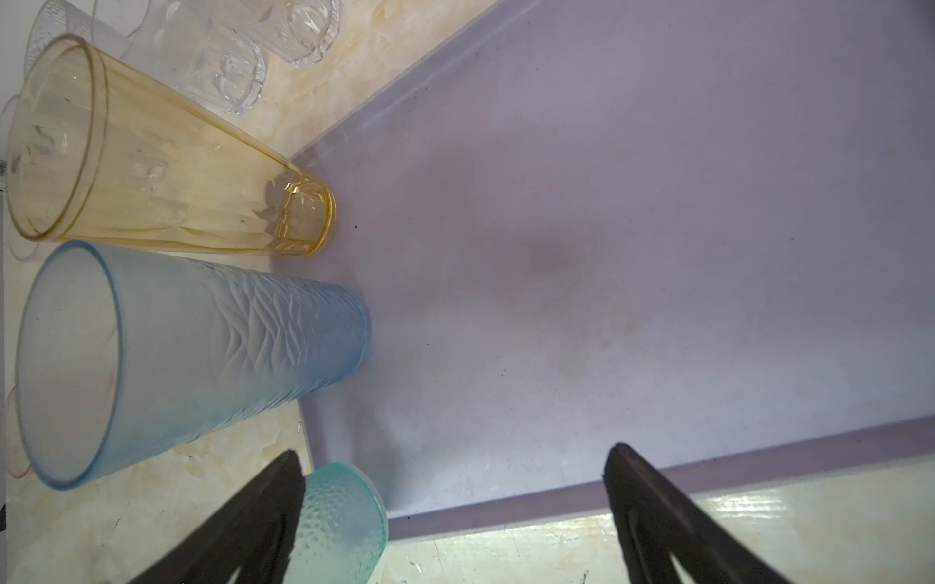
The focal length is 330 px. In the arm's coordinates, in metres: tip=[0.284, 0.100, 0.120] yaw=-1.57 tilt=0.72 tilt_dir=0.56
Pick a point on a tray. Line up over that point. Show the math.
Tray: pixel (607, 228)
Going straight down, the gripper lands at: (527, 392)
Error right in the image: about 0.047 m
Error up in the image: about 0.085 m
Image right, in the arm's axes = (cos(yaw), sin(yaw)) = (cos(-1.57), sin(-1.57)) = (0.001, -1.000)
Image up, in the arm's axes = (-sin(yaw), cos(yaw)) = (1.000, 0.001)
Move = error right * image right + error up * image up = 0.047 * (0.001, -1.000) + 0.085 * (1.000, 0.001) = (0.085, -0.047) m
Goal = tip + move = (0.284, 0.100) + (0.085, -0.047) = (0.369, 0.053) m
Distance to move = sqrt(0.085^2 + (-0.047)^2) = 0.097 m
Already lined up (within 0.02 m)? 0.097 >= 0.02, so no
